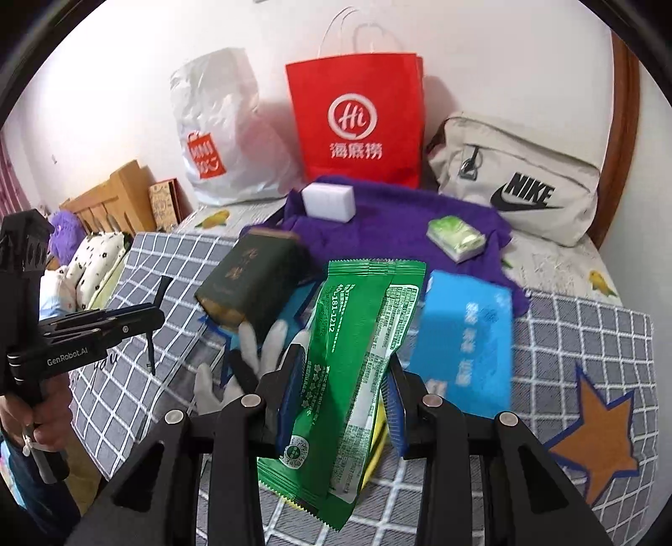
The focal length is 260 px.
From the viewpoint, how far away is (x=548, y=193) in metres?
0.309

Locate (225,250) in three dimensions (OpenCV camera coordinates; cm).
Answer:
(-18.1, -5.5, 37.5)

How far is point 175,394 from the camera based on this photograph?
22.3cm

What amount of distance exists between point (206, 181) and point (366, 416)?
1.731 feet

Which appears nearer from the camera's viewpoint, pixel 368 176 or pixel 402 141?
pixel 402 141

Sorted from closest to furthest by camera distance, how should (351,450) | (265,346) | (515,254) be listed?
(351,450), (265,346), (515,254)

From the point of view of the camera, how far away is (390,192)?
42.7cm

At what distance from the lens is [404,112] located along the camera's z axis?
13.47 inches

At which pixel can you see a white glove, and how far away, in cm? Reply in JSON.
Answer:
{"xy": [271, 348], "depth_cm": 24.6}

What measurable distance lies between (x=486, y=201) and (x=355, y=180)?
23.6cm

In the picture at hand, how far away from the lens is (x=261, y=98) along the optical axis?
478mm

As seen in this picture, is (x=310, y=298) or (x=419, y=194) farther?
(x=419, y=194)

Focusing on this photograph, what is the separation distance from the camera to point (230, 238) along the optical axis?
0.390m

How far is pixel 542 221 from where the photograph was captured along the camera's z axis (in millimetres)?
336

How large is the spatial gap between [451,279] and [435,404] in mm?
183

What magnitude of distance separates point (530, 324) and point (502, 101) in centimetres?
45.1

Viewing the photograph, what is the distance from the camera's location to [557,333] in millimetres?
225

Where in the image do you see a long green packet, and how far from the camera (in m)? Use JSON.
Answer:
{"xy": [357, 349], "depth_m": 0.112}

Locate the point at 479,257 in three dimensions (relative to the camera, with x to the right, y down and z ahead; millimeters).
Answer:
(189, -38, 319)
